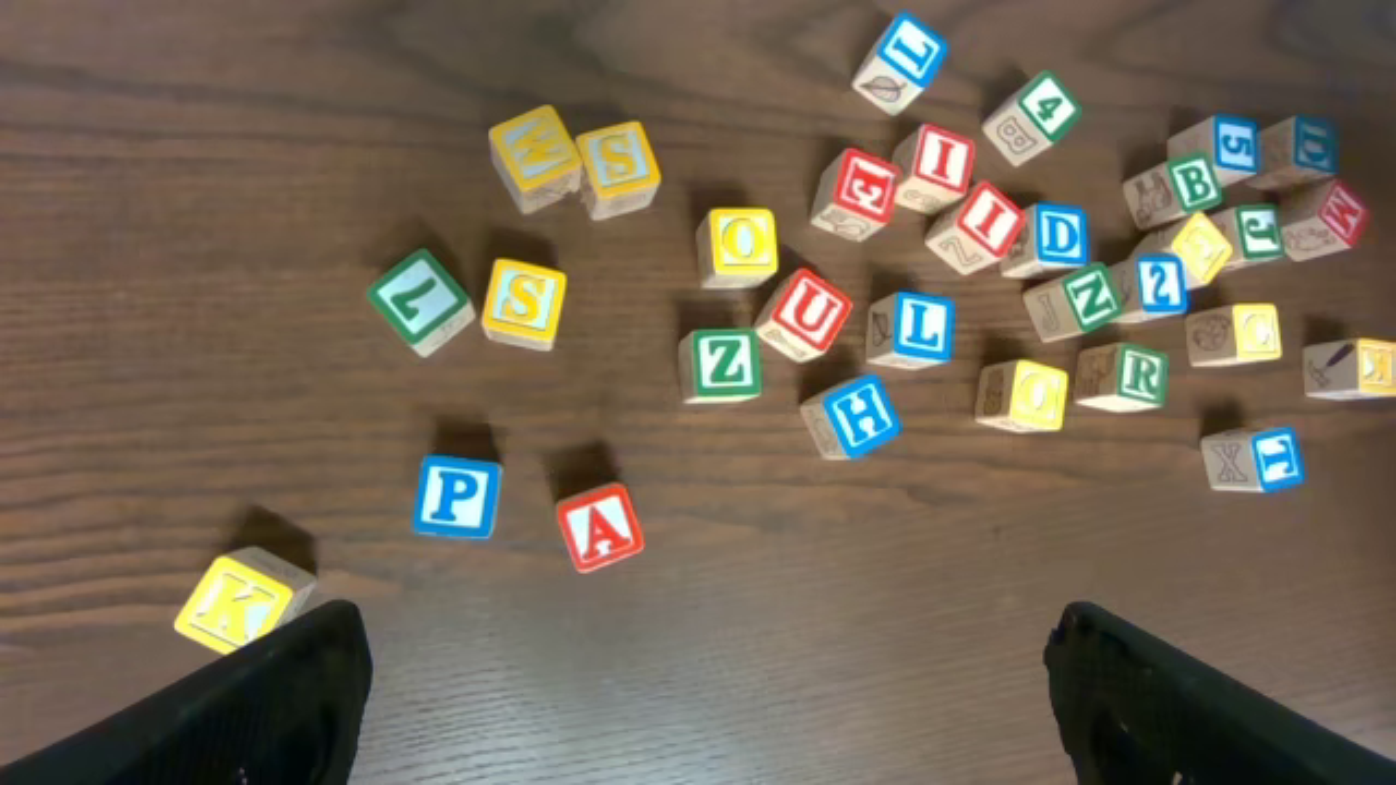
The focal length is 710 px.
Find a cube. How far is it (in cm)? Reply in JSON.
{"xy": [1035, 118], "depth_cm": 36.0}
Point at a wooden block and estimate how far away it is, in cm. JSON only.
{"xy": [535, 155], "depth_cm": 30.1}
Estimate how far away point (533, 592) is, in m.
0.31
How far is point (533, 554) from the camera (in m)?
0.31
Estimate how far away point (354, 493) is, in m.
0.30
